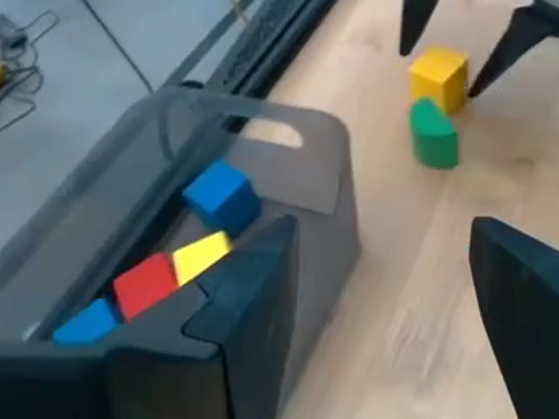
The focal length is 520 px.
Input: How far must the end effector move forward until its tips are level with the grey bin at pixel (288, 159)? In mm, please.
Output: Around 185 millimeters to go.
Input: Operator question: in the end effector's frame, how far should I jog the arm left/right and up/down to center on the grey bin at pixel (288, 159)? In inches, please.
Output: It's 1.6 inches left and 1.9 inches down in the gripper's frame.
